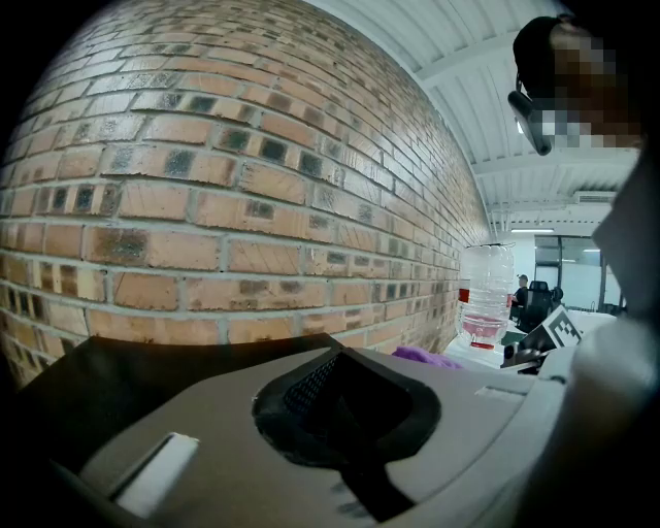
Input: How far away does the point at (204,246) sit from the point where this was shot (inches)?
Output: Roughly 7 inches.
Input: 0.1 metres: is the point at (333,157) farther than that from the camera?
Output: Yes.
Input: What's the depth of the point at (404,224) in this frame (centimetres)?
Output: Roughly 44 centimetres.
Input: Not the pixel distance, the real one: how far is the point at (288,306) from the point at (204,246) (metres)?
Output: Roughly 0.16 metres.
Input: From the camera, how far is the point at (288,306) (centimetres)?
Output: Roughly 26 centimetres.
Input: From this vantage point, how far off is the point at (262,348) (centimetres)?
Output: Roughly 21 centimetres.
